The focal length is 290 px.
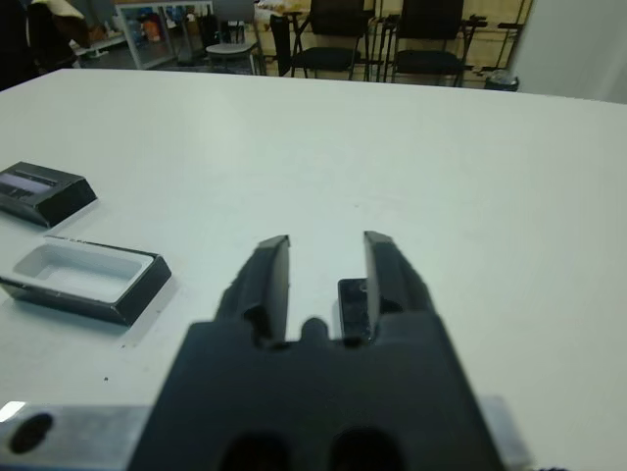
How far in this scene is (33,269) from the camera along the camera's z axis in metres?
0.213

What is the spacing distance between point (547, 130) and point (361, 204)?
0.325 m

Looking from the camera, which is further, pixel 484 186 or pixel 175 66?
pixel 175 66

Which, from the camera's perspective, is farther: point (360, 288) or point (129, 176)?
point (129, 176)

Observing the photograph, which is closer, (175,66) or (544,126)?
(544,126)

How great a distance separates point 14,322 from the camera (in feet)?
0.637

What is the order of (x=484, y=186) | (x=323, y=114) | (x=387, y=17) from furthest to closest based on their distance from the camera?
(x=387, y=17)
(x=323, y=114)
(x=484, y=186)

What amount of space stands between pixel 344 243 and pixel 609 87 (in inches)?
112.81

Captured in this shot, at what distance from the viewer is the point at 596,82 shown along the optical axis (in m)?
1.957

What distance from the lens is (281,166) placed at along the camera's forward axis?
34.3 centimetres

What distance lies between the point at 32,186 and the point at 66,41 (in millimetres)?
2559

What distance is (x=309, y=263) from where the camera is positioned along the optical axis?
23.2 cm

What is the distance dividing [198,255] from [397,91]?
473 millimetres

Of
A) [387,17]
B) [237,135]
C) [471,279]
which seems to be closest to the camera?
[471,279]

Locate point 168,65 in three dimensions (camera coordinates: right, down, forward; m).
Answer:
(-1.956, -2.346, 3.630)

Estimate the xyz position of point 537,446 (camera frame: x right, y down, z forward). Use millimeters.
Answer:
(106, 97, 141)

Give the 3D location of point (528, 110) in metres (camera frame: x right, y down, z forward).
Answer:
(0.324, -0.223, 0.454)

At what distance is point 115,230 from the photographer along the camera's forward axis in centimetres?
26.5

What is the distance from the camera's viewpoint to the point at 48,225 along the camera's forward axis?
264mm

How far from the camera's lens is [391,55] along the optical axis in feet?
7.661

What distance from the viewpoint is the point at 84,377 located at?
16.7 cm

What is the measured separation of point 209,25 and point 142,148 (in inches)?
169.97

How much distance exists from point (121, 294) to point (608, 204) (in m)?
0.429
